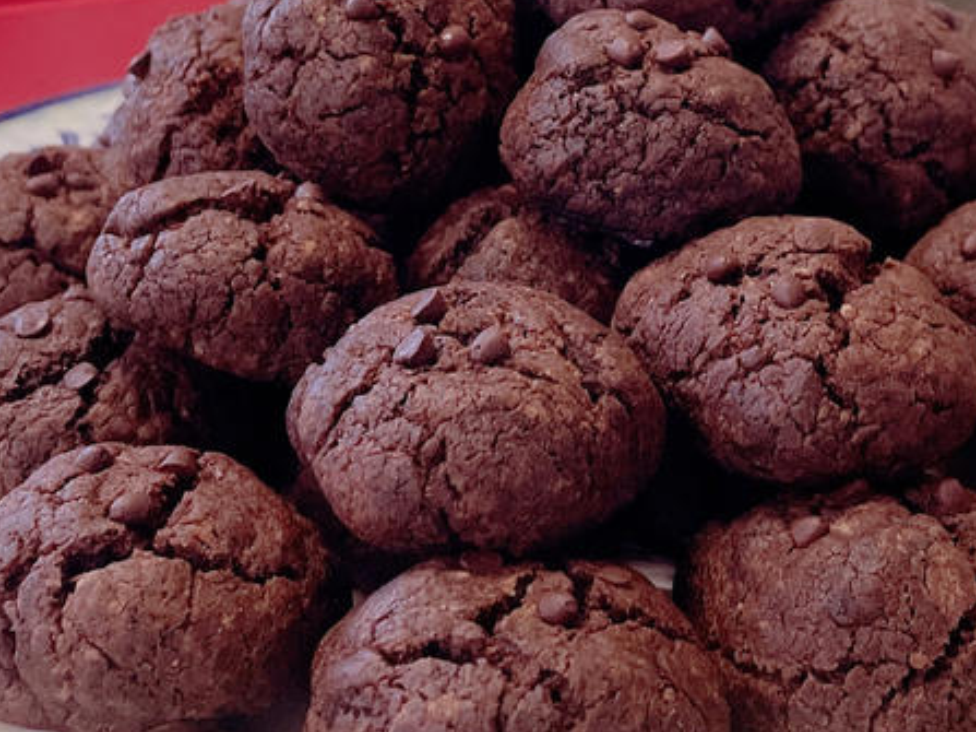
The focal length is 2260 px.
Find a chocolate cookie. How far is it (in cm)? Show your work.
Pixel: (516, 704)
Edge pixels: (313, 704), (728, 711)
Size in pixels = sqrt((728 - 313)^2 + (711 - 704)^2) = 415 px
Real size ≈ 5.7 cm
Depth = focal length * real size / size in pixels = 2260 * 5.7 / 415 = 31.0 cm
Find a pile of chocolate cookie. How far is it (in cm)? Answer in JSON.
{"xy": [625, 361], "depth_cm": 33.8}
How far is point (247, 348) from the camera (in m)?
0.35
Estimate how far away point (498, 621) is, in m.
0.32
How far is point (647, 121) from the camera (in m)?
0.36
